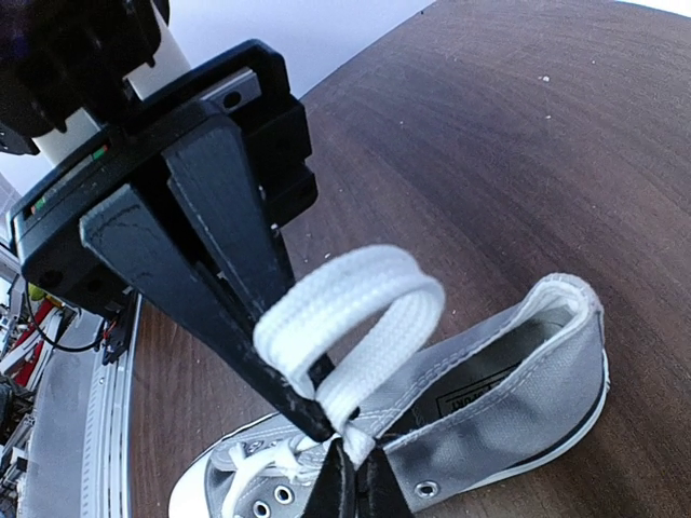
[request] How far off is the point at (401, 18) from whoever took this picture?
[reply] Maybe 536 millimetres.
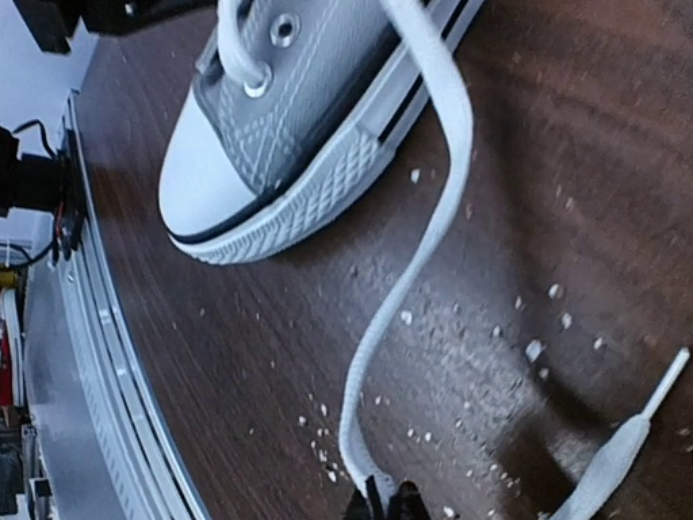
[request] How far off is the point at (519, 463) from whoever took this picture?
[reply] Maybe 104 millimetres.
